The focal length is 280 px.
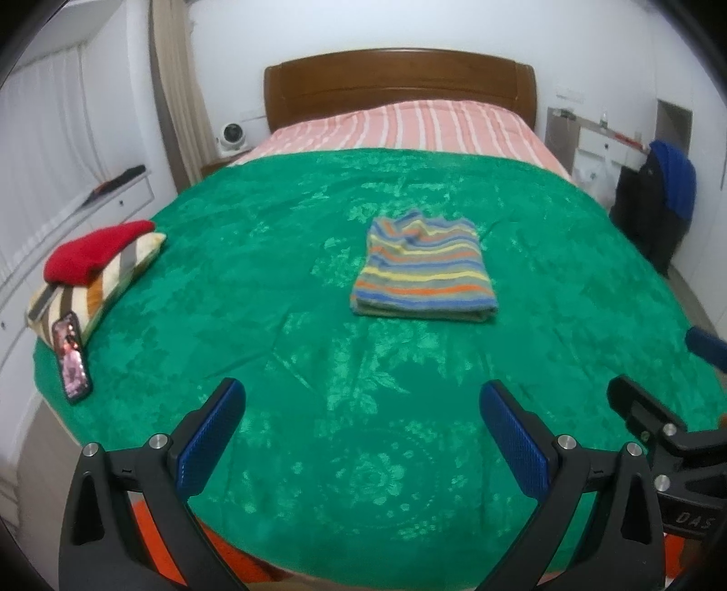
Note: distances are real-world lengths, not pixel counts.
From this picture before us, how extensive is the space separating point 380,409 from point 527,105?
1975mm

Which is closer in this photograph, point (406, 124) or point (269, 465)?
point (269, 465)

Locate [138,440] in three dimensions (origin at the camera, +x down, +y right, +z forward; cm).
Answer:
(16.2, -25.8, 21.8)

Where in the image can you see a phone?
(72, 358)

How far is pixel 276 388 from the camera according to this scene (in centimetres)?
27.7

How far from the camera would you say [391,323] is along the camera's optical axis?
33.4 cm

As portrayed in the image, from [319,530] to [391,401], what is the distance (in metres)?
0.142

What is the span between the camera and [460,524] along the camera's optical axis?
16.4 centimetres

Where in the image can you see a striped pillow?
(105, 282)

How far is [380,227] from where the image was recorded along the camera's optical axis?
0.480 metres

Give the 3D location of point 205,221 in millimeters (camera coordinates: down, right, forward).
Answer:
(-205, -399, 621)

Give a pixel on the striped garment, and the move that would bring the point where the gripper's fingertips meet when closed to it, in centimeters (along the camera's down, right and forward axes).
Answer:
(425,268), offset (-8.0, 9.0, 25.4)

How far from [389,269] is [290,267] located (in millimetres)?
163

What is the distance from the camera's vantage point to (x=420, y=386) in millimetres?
268

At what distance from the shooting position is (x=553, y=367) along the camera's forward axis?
261 millimetres

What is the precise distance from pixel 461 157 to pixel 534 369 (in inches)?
36.11

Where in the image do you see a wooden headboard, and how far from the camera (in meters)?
(400, 86), 1.353 meters

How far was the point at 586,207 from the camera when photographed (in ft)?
1.963

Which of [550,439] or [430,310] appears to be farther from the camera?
[430,310]

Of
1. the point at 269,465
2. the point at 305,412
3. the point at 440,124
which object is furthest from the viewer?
the point at 440,124

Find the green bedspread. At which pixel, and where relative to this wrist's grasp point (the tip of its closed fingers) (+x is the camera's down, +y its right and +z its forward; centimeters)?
(317,296), offset (-4.2, -5.9, 25.0)

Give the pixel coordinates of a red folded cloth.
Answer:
[92,252]

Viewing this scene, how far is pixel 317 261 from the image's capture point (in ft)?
1.447
